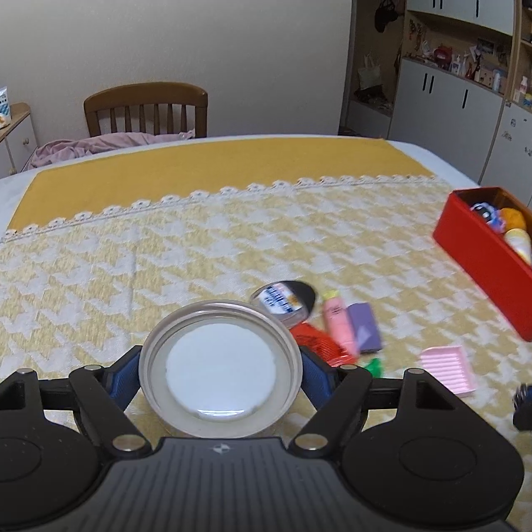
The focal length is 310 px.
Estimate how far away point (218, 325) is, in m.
0.15
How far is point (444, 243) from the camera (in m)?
0.29
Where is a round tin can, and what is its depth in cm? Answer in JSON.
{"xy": [219, 368], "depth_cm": 13.6}
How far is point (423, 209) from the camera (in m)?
0.35
